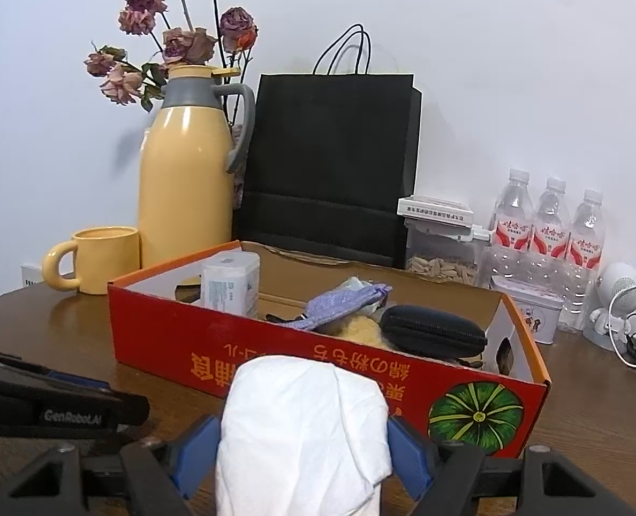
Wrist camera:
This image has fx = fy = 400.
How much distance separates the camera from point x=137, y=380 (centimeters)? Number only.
28.5
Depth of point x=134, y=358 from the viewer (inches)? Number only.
11.7
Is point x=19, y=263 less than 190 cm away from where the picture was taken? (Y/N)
Y.
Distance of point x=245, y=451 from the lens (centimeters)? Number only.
10.7
